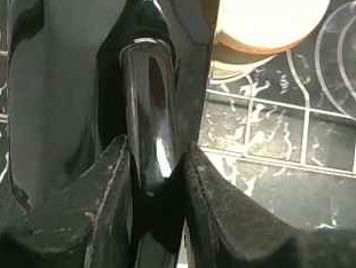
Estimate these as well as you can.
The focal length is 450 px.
* **the black mug seen at x=81, y=32 depth value:** 13.3 cm
* **farther from lens, pixel x=105, y=189 or pixel x=126, y=160:** Pixel x=126, y=160
* **pixel x=220, y=203 distance from viewpoint:** 9.2 cm
* **camera range to pixel x=154, y=68:** 12.7 cm
* **farther target (pixel x=252, y=130, pixel x=87, y=199):** Pixel x=252, y=130
* **camera depth of pixel x=182, y=57:** 14.1 cm
* **estimated 3D distance, pixel x=182, y=57 to pixel x=126, y=160:** 4.1 cm
